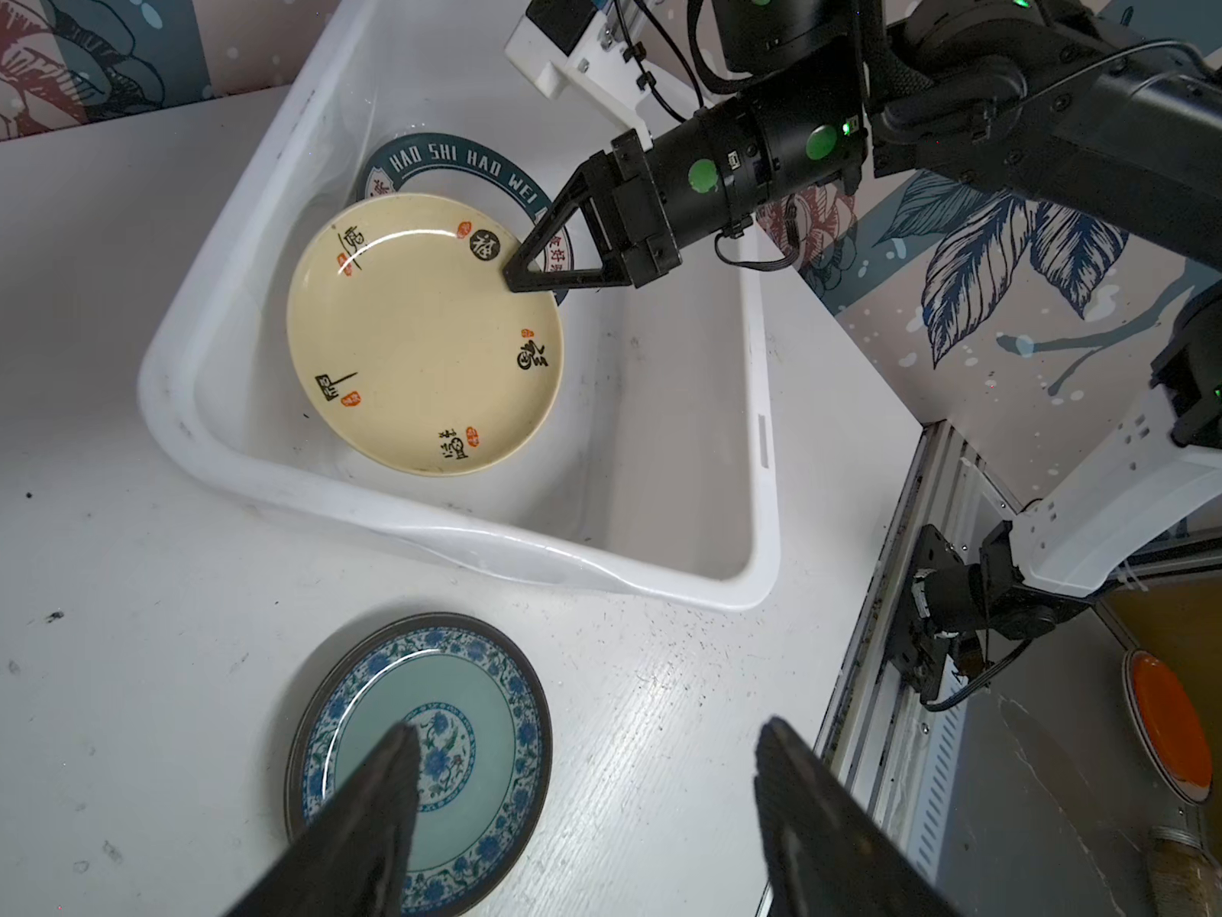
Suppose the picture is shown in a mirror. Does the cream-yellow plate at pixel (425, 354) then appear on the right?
Yes.
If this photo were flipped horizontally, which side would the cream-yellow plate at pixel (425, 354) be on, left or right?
Right.
